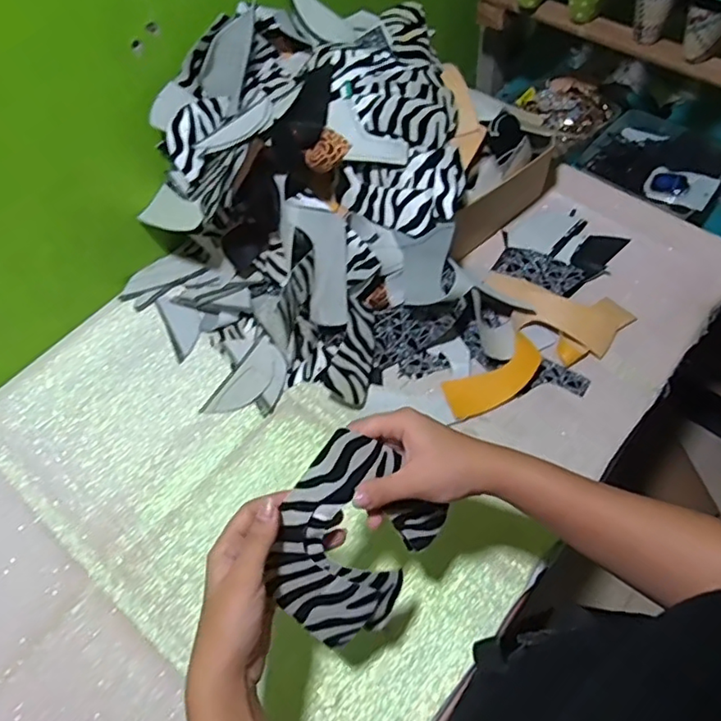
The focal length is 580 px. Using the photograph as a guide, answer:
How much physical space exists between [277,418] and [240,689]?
33.5 cm

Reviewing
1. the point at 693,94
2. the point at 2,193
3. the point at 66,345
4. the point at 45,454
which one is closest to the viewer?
the point at 2,193

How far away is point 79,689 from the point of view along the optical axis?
0.571m

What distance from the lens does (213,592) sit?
0.401 meters

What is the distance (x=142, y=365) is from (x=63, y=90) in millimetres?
314

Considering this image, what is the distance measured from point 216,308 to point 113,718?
422 millimetres

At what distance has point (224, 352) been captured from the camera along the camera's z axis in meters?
0.723

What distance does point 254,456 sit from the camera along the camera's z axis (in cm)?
66.0

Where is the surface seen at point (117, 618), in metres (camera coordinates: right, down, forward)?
(-0.231, 0.245, 0.596)

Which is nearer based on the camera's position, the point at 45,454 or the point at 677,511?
the point at 677,511

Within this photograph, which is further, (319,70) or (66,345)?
(66,345)

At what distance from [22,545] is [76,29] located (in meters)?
0.523

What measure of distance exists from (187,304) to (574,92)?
777 mm

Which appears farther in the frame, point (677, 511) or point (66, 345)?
point (66, 345)

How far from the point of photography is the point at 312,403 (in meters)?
0.689

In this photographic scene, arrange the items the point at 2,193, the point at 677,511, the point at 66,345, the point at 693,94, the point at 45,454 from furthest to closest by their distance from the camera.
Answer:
1. the point at 693,94
2. the point at 66,345
3. the point at 45,454
4. the point at 2,193
5. the point at 677,511

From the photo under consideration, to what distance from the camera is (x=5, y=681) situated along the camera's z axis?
1.912ft

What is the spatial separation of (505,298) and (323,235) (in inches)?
9.20

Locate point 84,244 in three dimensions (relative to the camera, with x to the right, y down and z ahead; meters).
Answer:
(-0.334, -0.142, 0.717)

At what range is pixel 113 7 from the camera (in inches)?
22.44

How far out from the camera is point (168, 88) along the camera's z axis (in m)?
0.647

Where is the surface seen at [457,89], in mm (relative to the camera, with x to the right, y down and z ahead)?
(113, -318, 656)

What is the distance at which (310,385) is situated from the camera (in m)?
0.695
